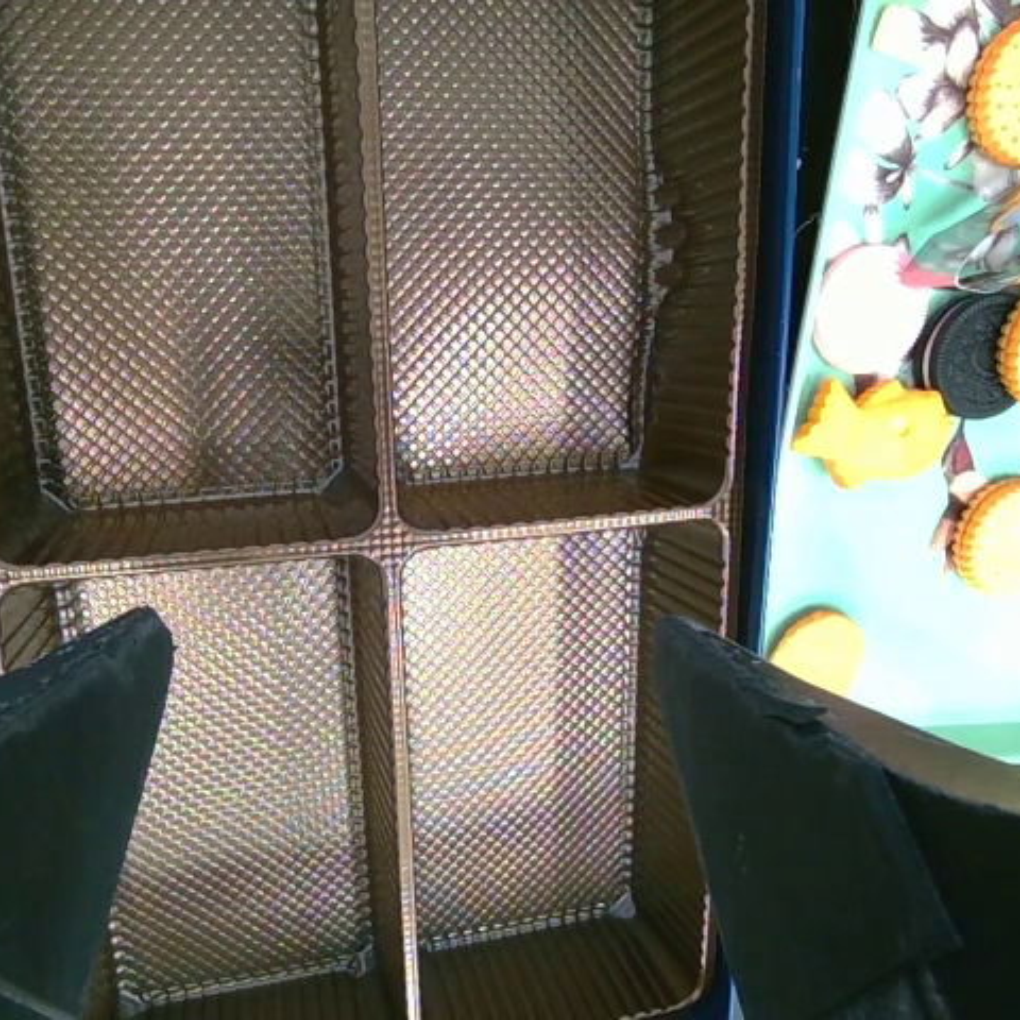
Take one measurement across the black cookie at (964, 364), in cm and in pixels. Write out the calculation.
Physical span ≈ 4.2 cm
Edges: (963, 417), (966, 300)
Span in pixels = √((966 - 963)² + (417 - 300)²) = 117 px
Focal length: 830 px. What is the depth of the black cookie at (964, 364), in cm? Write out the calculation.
Depth = focal length · physical span / span in pixels = 830 · 4.2 / 117 = 29.8 cm
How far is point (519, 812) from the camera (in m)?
0.300
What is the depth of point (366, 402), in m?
0.221
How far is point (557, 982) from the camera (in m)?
0.288
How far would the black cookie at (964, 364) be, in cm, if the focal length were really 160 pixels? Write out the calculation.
Depth = focal length · physical span / span in pixels = 160 · 4.2 / 117 = 5.7 cm
